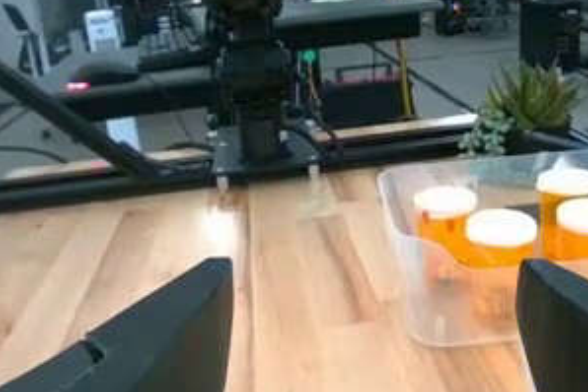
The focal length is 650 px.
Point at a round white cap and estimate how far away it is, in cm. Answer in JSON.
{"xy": [448, 201], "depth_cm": 46.5}
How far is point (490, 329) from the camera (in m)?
0.409
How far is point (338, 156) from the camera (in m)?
0.771
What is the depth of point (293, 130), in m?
0.803
